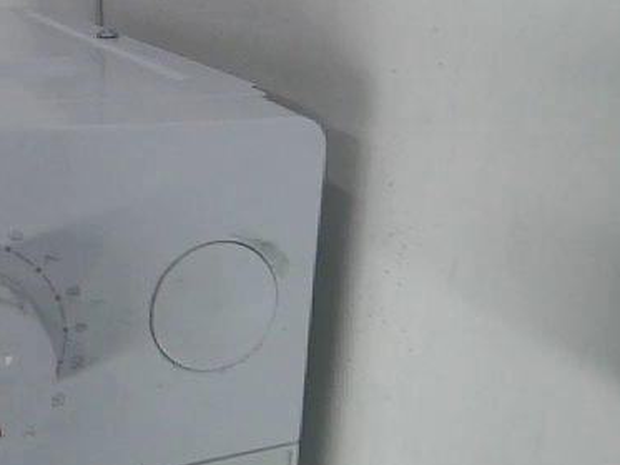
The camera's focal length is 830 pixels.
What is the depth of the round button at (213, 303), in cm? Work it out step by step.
Physical size ≈ 3.5 cm
Endpoints: (213, 241), (213, 371)
Size in the image = 371 - 241 = 130 px
Depth = focal length * physical size / size in the image = 830 * 3.5 / 130 = 22.3 cm
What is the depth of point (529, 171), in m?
0.168
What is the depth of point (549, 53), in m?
0.160
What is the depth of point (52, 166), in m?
0.180
